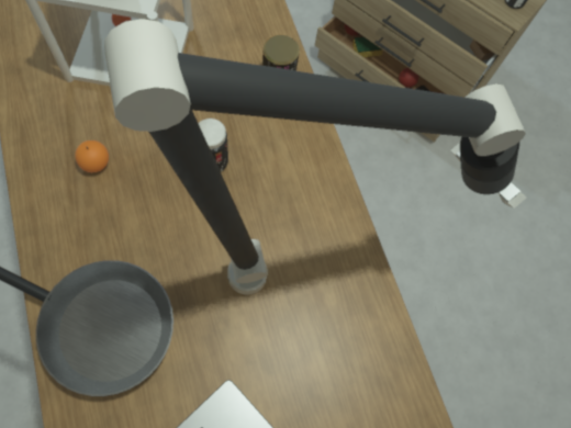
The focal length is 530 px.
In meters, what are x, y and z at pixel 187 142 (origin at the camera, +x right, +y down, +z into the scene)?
(-0.088, -0.064, 0.474)

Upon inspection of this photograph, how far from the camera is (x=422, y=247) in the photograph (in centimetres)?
198.1

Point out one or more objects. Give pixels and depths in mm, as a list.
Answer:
- pan (97, 324): 952 mm

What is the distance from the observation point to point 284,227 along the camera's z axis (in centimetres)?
105.8

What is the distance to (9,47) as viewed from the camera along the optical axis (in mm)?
1170

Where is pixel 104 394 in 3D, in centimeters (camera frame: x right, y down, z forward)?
(-30.5, 30.5, 86.9)

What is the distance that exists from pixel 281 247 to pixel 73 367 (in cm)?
44.3

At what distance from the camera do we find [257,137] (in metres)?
1.13

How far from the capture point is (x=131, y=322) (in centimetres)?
95.9

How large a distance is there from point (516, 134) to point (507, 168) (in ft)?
0.32

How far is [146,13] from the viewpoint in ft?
3.05

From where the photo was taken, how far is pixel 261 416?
2.979 ft

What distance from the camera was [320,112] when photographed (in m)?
0.48
